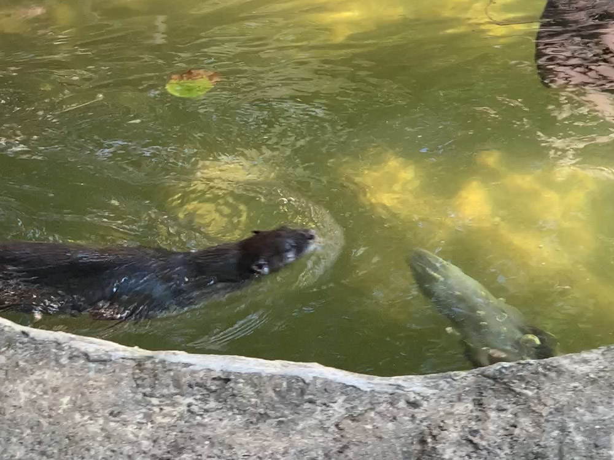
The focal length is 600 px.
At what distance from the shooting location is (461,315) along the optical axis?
2.72 metres

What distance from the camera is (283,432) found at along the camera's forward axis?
1.76 metres

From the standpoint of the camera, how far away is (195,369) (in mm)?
1911

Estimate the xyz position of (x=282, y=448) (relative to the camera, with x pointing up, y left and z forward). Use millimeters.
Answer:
(-625, 69, 1722)

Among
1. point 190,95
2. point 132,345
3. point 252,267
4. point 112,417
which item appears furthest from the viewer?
point 190,95

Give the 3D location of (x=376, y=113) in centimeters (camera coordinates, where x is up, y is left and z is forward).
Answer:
(83, -49, 430)

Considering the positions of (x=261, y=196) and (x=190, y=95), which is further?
(x=190, y=95)

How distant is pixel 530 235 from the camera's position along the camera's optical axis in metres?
3.29

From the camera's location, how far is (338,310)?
294 centimetres

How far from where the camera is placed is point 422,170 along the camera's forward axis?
3775mm

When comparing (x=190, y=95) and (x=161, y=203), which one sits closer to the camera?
(x=161, y=203)

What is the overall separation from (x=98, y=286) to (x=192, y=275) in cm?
47

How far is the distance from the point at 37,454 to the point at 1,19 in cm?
535

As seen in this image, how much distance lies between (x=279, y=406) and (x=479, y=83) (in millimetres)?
3480

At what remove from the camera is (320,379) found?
6.19ft

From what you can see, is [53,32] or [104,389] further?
[53,32]

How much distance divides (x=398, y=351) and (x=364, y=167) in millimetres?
1483

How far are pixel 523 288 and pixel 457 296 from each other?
43 centimetres

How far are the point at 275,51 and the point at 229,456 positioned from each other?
3.97 meters

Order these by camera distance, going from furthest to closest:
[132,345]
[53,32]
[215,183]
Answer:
[53,32] > [215,183] > [132,345]

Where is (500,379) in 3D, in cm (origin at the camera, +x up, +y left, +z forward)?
(-46, -60, 187)

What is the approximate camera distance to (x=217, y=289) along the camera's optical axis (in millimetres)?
3176

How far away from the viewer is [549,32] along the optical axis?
16.5ft
